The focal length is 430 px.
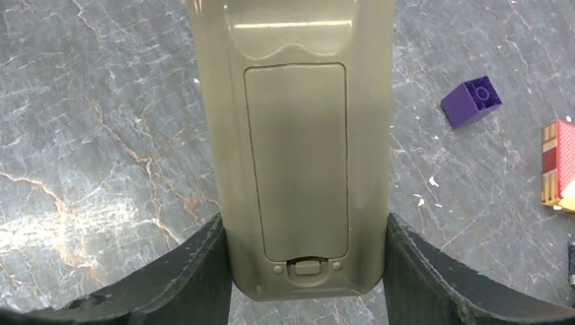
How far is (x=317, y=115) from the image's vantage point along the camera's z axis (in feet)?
0.343

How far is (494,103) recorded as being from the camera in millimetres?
382

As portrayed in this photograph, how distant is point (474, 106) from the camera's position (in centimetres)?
37.2

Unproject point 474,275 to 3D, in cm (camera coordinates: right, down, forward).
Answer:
(4.0, 2.4, 8.9)

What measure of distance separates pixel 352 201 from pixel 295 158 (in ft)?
0.066

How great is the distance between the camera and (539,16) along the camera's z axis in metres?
0.501

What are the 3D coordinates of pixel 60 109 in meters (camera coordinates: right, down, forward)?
(-0.170, -0.040, 0.331)

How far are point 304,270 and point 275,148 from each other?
39 millimetres

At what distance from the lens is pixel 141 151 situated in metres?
0.333

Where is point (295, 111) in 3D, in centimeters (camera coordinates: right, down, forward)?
(0.2, -1.2, 10.4)

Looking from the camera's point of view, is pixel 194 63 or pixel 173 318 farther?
pixel 194 63

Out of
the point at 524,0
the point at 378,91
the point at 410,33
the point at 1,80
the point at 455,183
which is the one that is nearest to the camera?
the point at 378,91

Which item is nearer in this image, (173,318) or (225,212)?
(173,318)

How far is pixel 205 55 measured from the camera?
0.338 ft

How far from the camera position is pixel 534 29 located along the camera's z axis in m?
0.491

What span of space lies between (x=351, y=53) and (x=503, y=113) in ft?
1.301

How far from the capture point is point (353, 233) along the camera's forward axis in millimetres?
119

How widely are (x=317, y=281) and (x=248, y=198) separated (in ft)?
0.113

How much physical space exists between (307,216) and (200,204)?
0.225m

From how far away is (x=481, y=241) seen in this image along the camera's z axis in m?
0.374

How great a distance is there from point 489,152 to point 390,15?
0.359 metres

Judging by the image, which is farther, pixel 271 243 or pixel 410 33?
pixel 410 33

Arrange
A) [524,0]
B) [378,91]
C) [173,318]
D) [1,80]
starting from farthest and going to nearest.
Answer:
[524,0]
[1,80]
[378,91]
[173,318]
